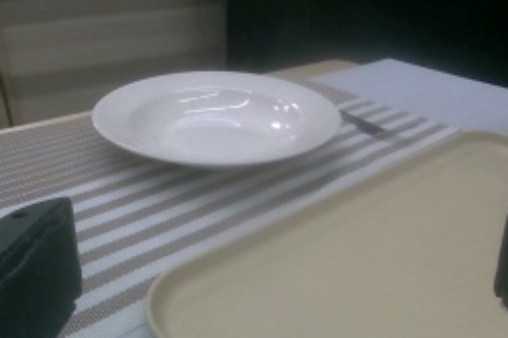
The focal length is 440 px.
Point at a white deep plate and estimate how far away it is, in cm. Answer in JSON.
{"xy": [213, 119], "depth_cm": 44.0}
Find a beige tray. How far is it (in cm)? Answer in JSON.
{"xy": [335, 324], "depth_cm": 22.3}
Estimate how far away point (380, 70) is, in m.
0.643
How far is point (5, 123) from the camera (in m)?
1.402
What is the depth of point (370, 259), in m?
0.267
